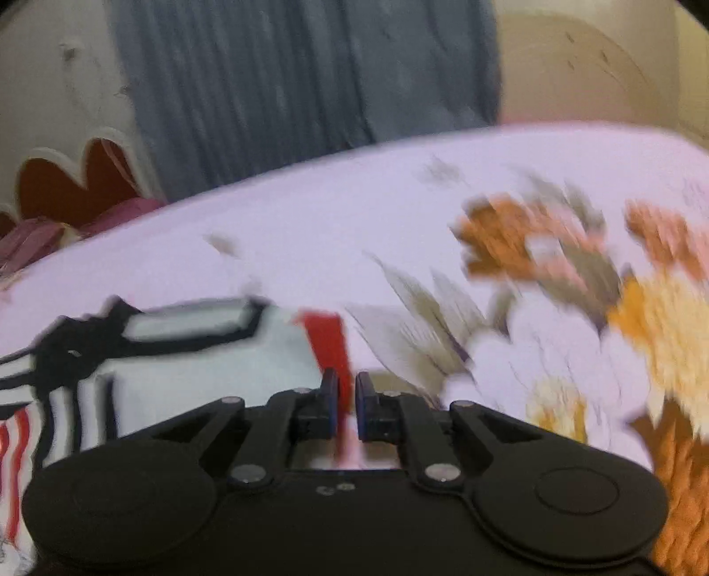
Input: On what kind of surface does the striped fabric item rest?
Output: A pale sheet with a floral print
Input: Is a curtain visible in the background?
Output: Yes, it is.
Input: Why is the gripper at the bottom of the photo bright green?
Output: It is not green; it is black.
Input: From where this photo was taken, how far away is the point at (498,83)?
Output: The camera is 1.070 m from the point at (498,83).
